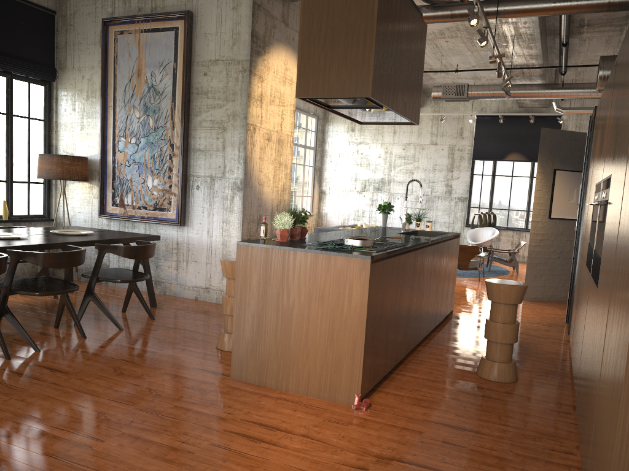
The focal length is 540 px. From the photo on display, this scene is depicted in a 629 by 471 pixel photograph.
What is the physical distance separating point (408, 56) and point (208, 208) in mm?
4001

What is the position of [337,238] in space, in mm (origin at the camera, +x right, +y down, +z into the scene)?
(247, -159, 5848)

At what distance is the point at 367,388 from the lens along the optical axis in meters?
4.61

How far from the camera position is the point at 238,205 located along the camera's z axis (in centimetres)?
784

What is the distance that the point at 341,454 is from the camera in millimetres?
3656

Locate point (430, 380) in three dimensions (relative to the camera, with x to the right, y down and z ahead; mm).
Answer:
(1124, 1233, 5258)

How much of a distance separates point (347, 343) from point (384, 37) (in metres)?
2.52

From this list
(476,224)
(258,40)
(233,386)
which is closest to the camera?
(233,386)

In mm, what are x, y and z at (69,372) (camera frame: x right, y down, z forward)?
(-2183, 1068, 4856)

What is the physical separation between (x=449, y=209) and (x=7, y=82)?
42.7ft

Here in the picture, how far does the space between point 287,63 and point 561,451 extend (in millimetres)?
6803

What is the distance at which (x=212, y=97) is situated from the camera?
25.8 feet

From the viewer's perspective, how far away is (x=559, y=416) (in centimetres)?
455

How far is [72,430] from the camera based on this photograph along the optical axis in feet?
12.3

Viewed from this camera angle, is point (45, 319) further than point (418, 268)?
Yes

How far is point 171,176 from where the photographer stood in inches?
323

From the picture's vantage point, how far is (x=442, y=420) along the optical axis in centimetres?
432

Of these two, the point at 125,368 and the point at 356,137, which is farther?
the point at 356,137

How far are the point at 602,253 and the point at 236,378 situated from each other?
124 inches

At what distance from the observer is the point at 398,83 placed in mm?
4919

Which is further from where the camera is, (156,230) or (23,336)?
(156,230)

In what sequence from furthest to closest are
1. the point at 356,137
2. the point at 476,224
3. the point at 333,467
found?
1. the point at 356,137
2. the point at 476,224
3. the point at 333,467

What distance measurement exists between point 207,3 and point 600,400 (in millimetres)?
7225
